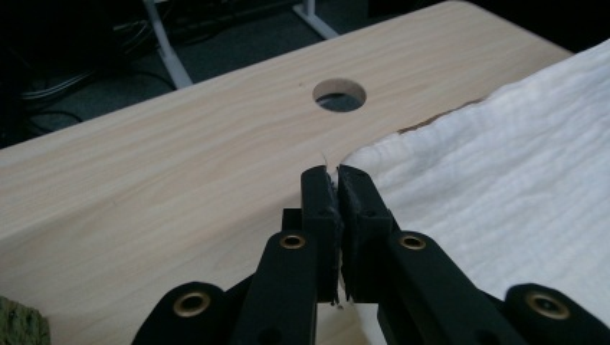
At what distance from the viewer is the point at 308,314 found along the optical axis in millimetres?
53

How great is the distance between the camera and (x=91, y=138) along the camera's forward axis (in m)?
0.26

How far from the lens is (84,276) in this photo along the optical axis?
19.1 cm

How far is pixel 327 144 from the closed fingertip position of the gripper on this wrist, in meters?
0.14

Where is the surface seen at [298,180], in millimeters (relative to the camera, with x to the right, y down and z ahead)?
(-5, 6, 233)

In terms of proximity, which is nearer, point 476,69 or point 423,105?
point 423,105

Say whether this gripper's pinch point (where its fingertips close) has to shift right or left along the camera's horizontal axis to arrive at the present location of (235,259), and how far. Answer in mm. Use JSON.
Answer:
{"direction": "left", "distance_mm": 54}

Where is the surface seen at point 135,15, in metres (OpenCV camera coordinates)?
(-0.820, -0.766, 1.501)

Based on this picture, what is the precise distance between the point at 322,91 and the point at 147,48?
5.039 feet

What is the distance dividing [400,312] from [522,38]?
1.316 ft

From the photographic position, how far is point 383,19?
4.905 ft

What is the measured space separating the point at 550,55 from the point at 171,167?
39.0 cm

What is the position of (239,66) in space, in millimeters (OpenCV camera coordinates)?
(-305, -493, 1449)

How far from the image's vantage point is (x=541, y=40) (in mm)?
343

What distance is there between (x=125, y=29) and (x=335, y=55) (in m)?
1.55

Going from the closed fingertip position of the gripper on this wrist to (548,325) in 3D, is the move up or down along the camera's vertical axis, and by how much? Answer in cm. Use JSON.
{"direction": "down", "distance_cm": 1.8}

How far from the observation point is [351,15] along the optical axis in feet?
5.39

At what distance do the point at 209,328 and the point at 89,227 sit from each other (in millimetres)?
204

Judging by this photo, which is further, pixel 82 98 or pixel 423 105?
pixel 82 98

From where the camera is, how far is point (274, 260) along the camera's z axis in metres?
0.07

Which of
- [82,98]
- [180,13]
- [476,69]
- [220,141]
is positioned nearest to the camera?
[220,141]

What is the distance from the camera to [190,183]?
0.760 ft

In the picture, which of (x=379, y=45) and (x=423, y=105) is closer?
(x=423, y=105)

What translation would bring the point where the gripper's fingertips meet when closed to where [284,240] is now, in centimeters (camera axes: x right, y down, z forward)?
(-1.5, 0.9, -3.9)

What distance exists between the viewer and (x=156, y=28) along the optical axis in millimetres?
1321

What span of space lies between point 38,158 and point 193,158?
12.5 cm

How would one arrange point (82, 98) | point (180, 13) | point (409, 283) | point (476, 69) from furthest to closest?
point (180, 13), point (82, 98), point (476, 69), point (409, 283)
